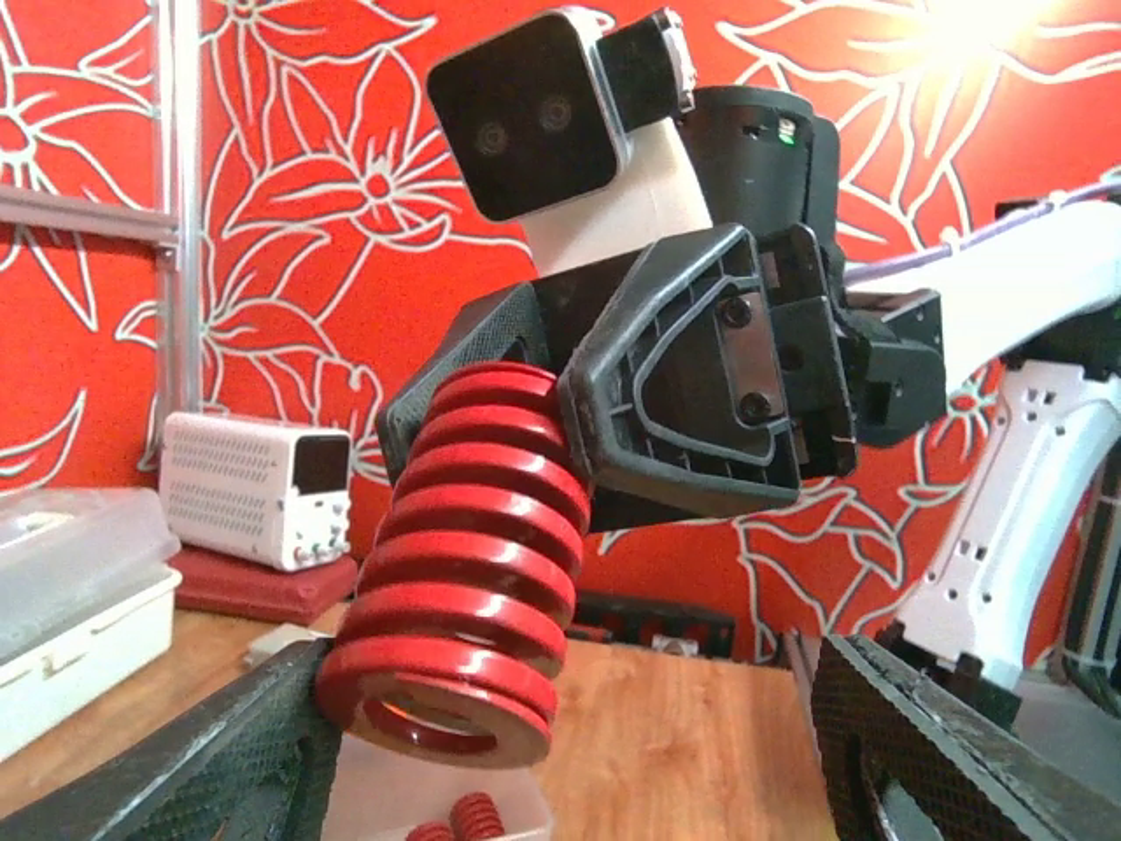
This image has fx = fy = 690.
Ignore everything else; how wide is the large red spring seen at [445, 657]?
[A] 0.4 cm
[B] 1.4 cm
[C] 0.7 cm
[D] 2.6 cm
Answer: D
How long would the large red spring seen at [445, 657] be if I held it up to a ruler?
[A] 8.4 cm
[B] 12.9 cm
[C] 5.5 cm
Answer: C
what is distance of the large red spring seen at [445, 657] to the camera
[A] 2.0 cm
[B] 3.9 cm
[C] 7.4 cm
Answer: C
